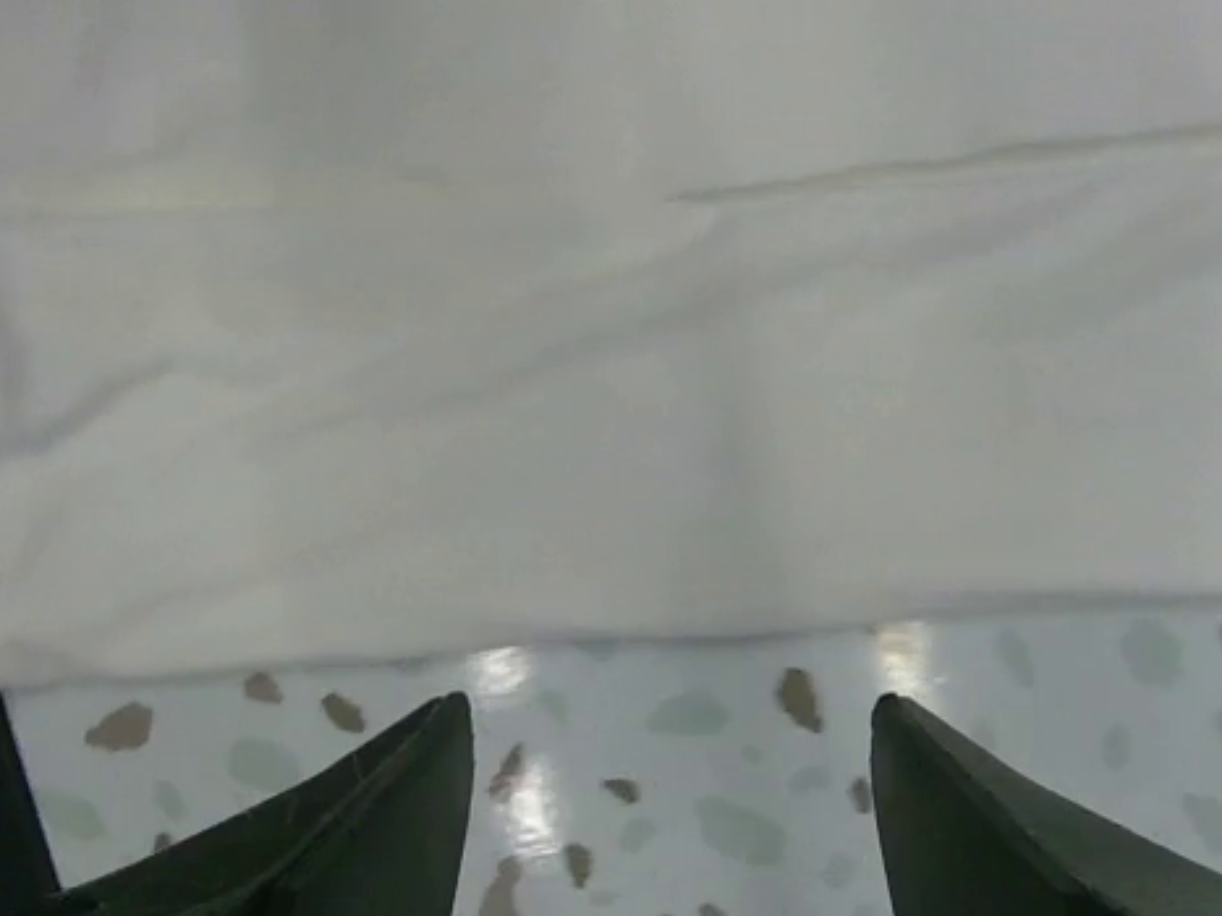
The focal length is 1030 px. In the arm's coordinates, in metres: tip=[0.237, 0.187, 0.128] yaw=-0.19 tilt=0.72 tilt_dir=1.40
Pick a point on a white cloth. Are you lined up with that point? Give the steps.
White cloth: at (346, 307)
Going straight down, the gripper lands at: (680, 595)
Offset right in the image ~ -0.083 m
Offset up in the image ~ 0.073 m
Image right, in the arm's axes = (cos(yaw), sin(yaw)) = (cos(-0.19), sin(-0.19)) = (0.982, -0.189)
Image up, in the arm's axes = (-sin(yaw), cos(yaw)) = (0.189, 0.982)
Move = offset right * image right + offset up * image up = -0.083 * (0.982, -0.189) + 0.073 * (0.189, 0.982) = (-0.068, 0.087) m
New position = tip + move = (0.237, 0.187) + (-0.068, 0.087) = (0.169, 0.274) m
Length of the move = sqrt((-0.068)**2 + 0.087**2) = 0.110 m
Lined up (within 0.02 m)? 0.110 >= 0.02, so no
